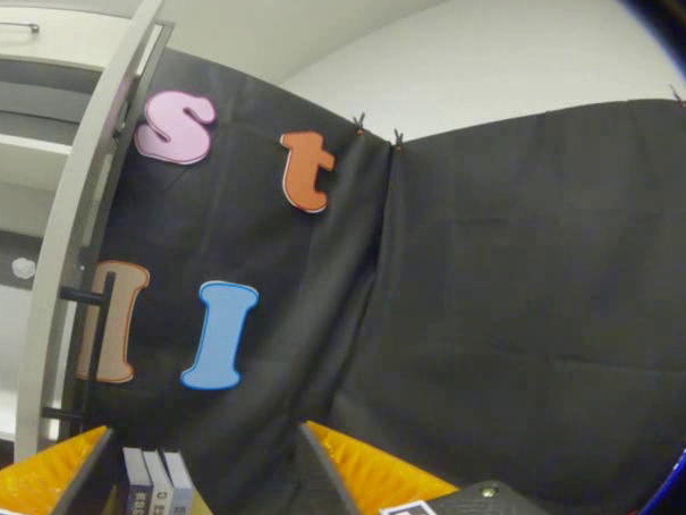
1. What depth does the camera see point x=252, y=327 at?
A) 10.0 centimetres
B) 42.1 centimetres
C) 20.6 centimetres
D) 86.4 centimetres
D
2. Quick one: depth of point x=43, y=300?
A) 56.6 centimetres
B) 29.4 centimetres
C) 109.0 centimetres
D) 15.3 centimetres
D
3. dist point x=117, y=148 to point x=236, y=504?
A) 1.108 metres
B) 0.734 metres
A
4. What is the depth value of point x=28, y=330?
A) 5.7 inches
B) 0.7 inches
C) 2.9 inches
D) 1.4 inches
A
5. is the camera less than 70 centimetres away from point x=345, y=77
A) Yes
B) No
B
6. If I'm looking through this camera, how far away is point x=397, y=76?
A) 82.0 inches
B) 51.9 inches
B
